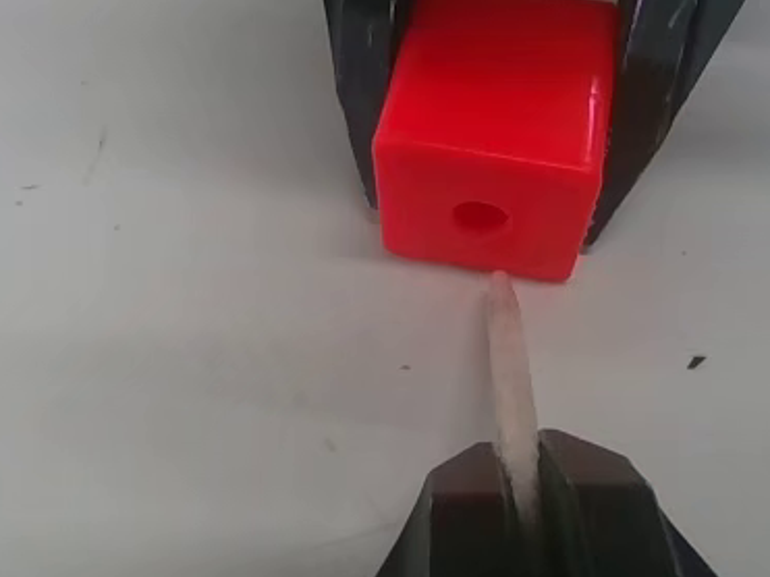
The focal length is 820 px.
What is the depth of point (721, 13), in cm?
10.3
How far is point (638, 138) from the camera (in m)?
0.112
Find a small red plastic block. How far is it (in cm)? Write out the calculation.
Position in the image: (490, 142)
Opposite edges: (383, 110), (604, 146)
Span in the image = √((604 − 383)² + (146 − 110)²) = 224 px
True span ≈ 2.8 cm
Depth = focal length × true span / span in the image = 820 × 2.8 / 224 = 10.2 cm
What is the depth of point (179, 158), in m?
0.133
